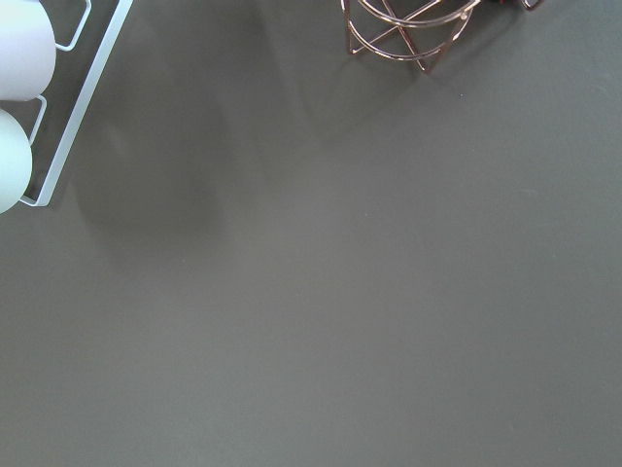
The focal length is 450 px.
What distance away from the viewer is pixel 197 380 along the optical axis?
0.39m

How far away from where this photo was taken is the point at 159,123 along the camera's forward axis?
14.85 inches

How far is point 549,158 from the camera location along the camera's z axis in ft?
1.15

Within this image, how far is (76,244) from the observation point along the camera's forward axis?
0.39 meters

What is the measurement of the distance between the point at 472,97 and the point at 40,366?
434mm

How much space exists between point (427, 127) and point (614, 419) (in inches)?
10.99

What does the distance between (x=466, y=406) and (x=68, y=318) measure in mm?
349

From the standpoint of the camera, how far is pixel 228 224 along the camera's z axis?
1.241 ft

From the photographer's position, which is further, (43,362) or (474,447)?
(43,362)

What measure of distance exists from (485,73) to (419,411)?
0.907ft

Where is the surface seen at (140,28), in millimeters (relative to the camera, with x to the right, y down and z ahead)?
(-141, -171, 373)

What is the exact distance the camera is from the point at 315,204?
37.0cm

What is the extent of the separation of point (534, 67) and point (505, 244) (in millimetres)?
138

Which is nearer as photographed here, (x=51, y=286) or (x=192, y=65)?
(x=192, y=65)

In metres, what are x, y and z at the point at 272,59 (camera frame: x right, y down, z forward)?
(-0.031, -0.142, 0.365)

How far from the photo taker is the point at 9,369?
0.41 metres

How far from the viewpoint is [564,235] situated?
355 mm

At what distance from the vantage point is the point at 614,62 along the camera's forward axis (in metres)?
0.34

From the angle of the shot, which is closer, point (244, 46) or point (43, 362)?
point (244, 46)

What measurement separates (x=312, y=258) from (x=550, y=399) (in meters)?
0.22

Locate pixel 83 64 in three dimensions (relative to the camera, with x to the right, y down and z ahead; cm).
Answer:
(-19.0, -14.2, 37.5)
